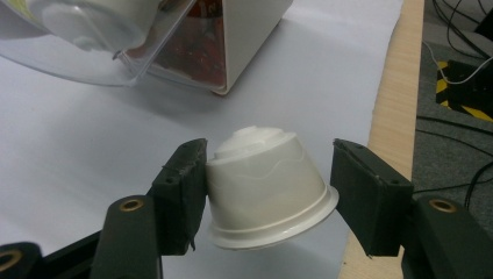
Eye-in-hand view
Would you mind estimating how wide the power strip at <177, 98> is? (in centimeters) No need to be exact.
Not in this picture
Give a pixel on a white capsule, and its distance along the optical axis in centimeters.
<268, 186>, 8 centimeters
